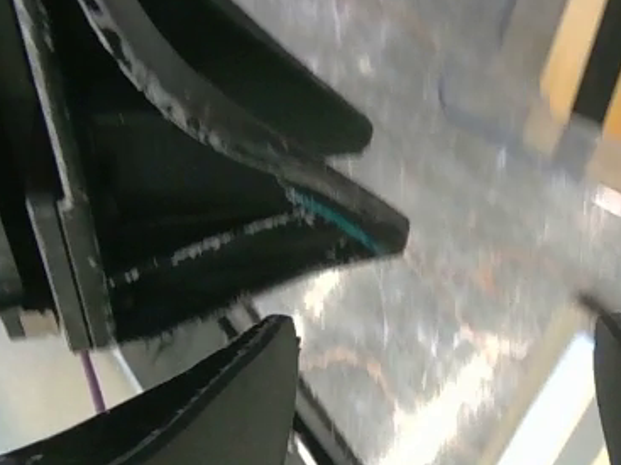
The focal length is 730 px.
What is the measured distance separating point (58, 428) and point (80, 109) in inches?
23.46

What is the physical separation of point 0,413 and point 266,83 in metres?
0.70

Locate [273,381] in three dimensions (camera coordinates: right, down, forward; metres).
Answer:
(-0.006, 0.026, 0.132)

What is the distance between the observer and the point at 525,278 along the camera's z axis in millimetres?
270

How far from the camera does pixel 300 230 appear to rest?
0.611ft

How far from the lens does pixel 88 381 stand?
0.59 metres

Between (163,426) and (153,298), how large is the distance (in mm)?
94

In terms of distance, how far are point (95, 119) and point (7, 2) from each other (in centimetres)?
2.4

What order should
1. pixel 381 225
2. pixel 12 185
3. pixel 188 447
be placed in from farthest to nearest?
1. pixel 381 225
2. pixel 12 185
3. pixel 188 447

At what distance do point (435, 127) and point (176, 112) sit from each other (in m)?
0.17

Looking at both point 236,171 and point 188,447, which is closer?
point 188,447

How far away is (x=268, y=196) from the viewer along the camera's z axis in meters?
0.18

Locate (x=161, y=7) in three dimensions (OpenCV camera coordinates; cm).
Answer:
(-3.5, -5.5, 18.8)

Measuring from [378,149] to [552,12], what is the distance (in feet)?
0.34

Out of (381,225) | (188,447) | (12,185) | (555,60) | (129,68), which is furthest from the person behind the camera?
(555,60)

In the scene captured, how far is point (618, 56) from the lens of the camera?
0.672 ft

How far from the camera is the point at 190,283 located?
188mm

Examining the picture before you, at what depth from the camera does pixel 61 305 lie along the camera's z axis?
0.17 metres

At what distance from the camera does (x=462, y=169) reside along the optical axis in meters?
0.28

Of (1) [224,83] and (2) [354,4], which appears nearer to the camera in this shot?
(1) [224,83]

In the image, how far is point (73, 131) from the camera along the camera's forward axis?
0.14 meters

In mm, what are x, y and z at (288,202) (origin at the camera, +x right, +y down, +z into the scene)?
(-4, -7, 179)

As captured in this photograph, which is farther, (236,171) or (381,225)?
(381,225)
